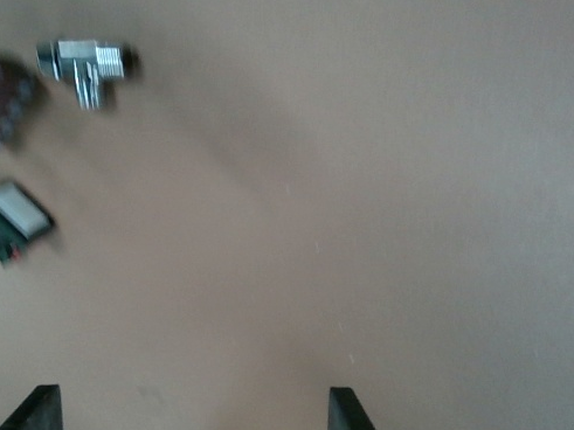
If you convert top-origin pixel y to y-up coordinates using y' = height - y, which has the smaller y', the metal fitting seen at (87,63) or the small black switch seen at (16,215)? the small black switch
If a conveyor moved the small black switch seen at (16,215) sideways until it reached the gripper, would it carry the small black switch seen at (16,215) right or left in the camera image? right
Cropping away the half of the image with the small black switch seen at (16,215), which half would be kept, left or right? right
